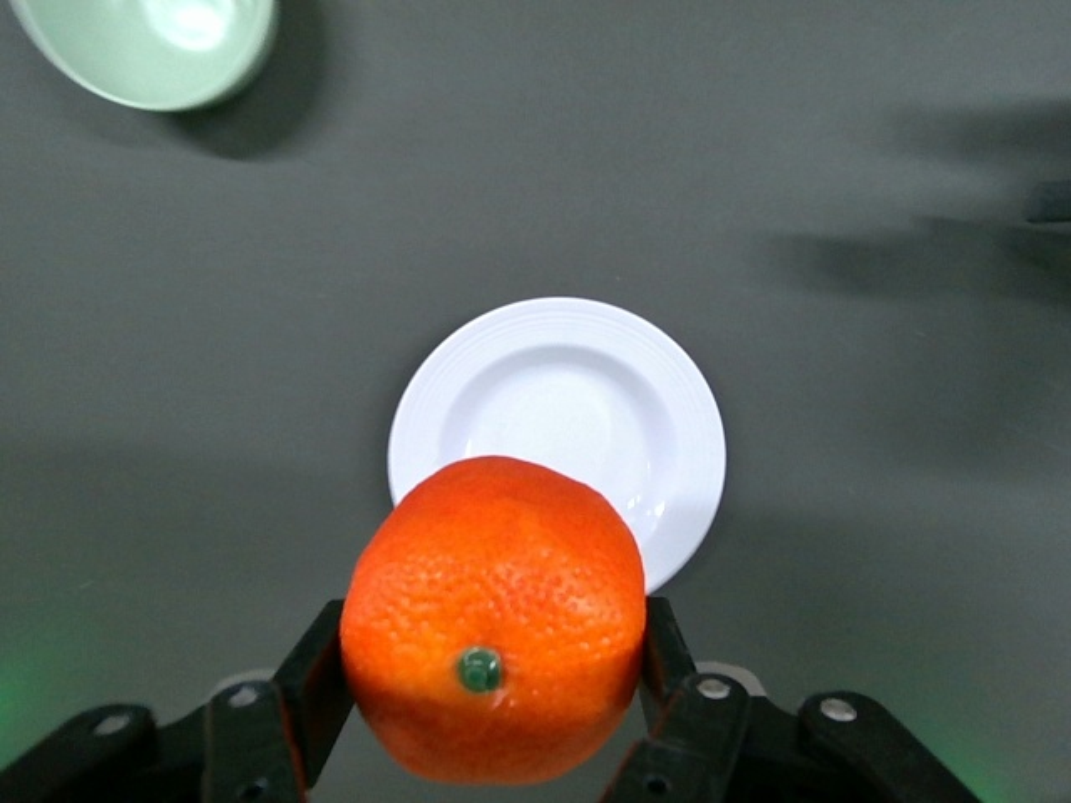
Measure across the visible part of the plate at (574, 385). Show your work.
Actual span ≈ 21.6 cm
Edge pixels: (416, 373), (723, 481)
Apparent span = √((723 - 416)² + (481 - 373)²) = 325 px
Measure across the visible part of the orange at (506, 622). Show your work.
Actual span ≈ 6.3 cm
Edge pixels: (346, 604), (642, 638)
Apparent span = √((642 - 346)² + (638 - 604)²) = 298 px
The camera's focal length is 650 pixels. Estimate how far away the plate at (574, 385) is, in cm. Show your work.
Distance = focal length × actual span / apparent span = 650 × 21.6 / 325 = 43.2 cm
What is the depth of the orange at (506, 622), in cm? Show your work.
Distance = focal length × actual span / apparent span = 650 × 6.3 / 298 = 13.7 cm
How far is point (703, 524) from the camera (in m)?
0.45
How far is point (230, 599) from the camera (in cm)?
48.0
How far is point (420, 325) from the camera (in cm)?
44.1
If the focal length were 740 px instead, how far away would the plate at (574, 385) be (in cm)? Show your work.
Distance = focal length × actual span / apparent span = 740 × 21.6 / 325 = 49.2 cm
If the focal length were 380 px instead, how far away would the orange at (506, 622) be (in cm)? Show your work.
Distance = focal length × actual span / apparent span = 380 × 6.3 / 298 = 8.0 cm
